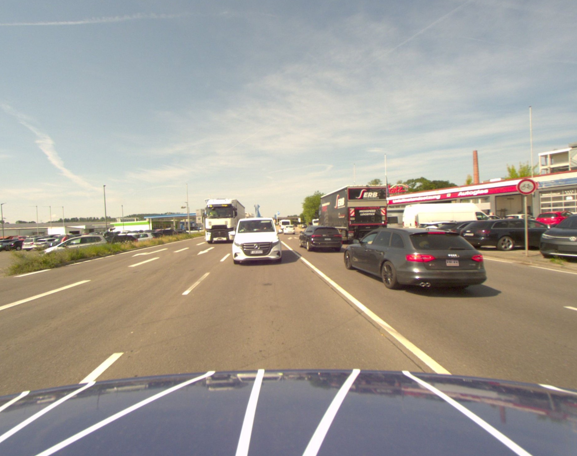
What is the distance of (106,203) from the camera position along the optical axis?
35.6 metres

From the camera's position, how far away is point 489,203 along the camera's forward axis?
1375 inches

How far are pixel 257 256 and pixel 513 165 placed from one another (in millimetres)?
56077

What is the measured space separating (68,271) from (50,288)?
349 cm

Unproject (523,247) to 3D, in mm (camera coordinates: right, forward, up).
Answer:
(10359, 13704, -889)

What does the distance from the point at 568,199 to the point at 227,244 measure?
31796 millimetres

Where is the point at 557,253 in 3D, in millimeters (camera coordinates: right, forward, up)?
(9175, 10723, -890)

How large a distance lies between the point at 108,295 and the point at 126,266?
229 inches

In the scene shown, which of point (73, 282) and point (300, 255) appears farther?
point (300, 255)

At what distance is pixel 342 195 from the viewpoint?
19591 millimetres

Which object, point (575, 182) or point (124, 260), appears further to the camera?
point (575, 182)

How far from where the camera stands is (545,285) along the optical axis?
7993 millimetres

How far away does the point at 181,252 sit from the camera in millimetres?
17800

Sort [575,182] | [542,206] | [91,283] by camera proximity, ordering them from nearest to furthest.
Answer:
[91,283] < [575,182] < [542,206]

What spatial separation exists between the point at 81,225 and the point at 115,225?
7734mm

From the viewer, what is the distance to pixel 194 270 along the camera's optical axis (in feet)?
34.7

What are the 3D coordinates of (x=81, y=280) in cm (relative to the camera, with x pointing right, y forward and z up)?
(-708, 893, -179)

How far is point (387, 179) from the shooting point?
4783cm

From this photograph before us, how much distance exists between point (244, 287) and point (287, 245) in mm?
14065

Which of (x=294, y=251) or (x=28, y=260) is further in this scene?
(x=294, y=251)

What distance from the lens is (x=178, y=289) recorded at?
24.2 ft

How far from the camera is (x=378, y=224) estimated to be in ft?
58.7

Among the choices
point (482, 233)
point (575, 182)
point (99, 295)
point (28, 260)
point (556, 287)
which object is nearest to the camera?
point (99, 295)
